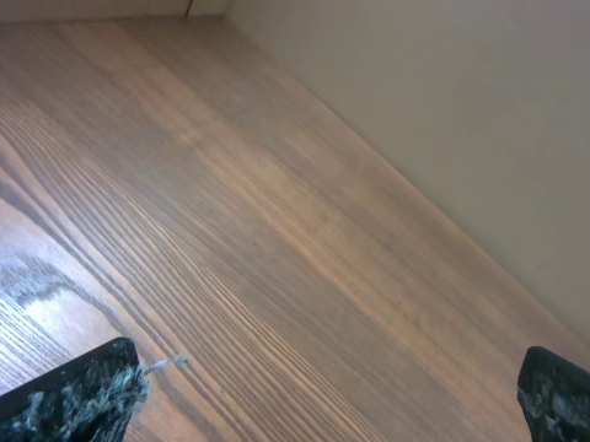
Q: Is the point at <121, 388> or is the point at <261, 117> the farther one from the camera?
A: the point at <261, 117>
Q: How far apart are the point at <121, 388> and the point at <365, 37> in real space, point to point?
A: 78.7 centimetres
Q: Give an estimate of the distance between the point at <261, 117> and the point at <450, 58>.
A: 35.6 centimetres
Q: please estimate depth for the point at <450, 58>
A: 69.1 centimetres
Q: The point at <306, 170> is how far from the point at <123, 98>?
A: 28.3 centimetres
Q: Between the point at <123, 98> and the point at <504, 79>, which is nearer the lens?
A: the point at <123, 98>
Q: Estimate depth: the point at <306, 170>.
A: 66.7 centimetres
